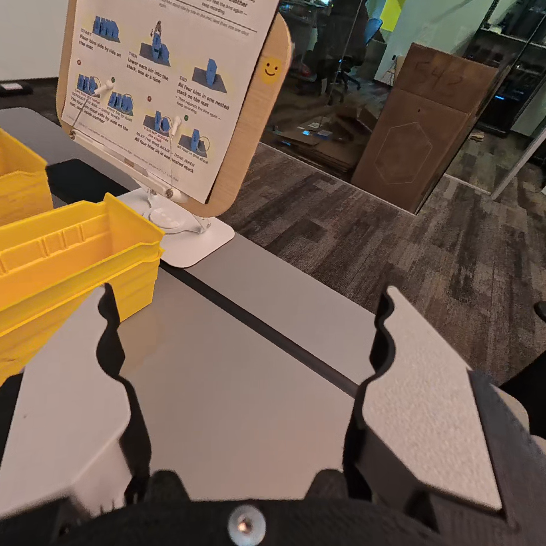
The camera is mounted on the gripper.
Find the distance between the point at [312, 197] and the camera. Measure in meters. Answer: 2.5 m
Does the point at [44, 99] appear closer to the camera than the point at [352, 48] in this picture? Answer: Yep
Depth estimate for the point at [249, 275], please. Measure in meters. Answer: 0.6 m
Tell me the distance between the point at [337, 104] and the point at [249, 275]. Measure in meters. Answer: 4.9 m
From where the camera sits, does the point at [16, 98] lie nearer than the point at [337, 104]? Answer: Yep
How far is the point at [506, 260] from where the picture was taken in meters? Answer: 2.5 m
